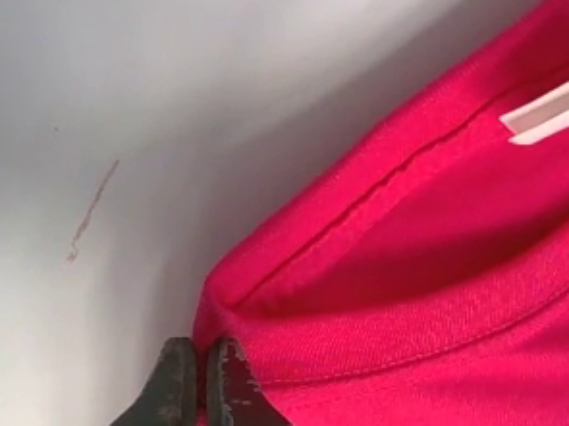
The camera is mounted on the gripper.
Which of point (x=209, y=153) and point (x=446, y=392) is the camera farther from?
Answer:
Point (x=446, y=392)
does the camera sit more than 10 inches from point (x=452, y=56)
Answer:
No
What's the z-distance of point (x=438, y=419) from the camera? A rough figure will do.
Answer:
8 inches
